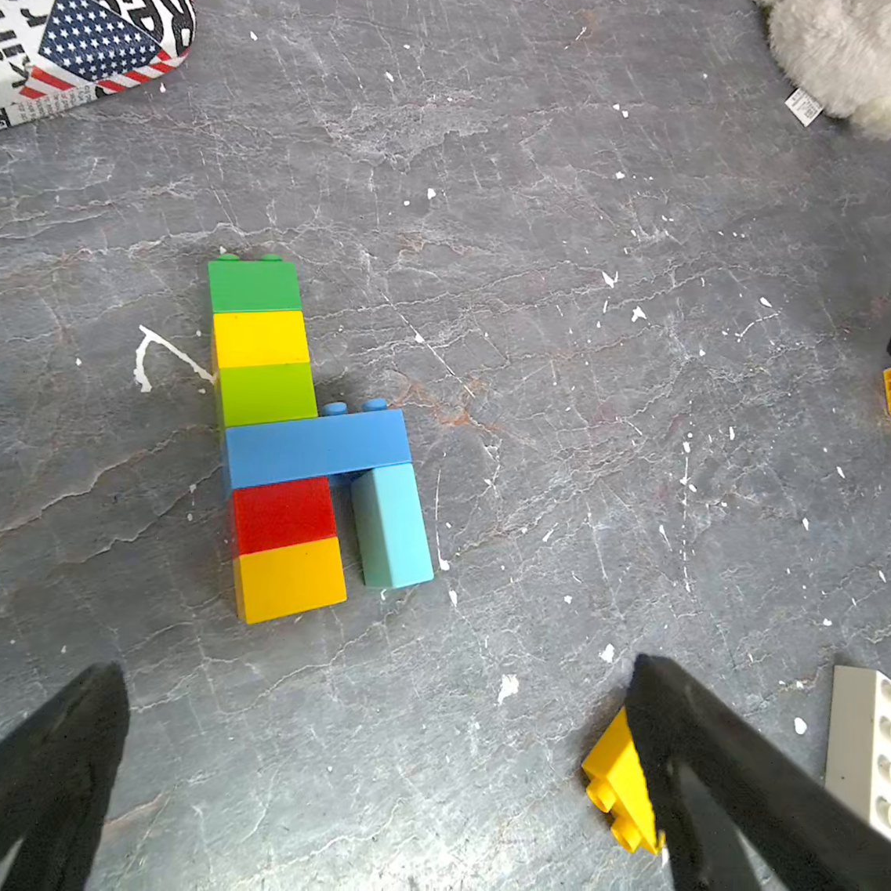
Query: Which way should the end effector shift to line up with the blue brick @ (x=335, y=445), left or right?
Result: Left
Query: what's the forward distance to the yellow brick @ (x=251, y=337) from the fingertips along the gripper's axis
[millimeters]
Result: Approximately 111 millimeters
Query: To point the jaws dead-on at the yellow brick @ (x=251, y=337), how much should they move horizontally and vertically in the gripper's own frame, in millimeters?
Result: Left by 44 millimeters, up by 24 millimeters
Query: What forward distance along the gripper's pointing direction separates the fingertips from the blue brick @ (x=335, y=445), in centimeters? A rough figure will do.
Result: Approximately 9 centimeters
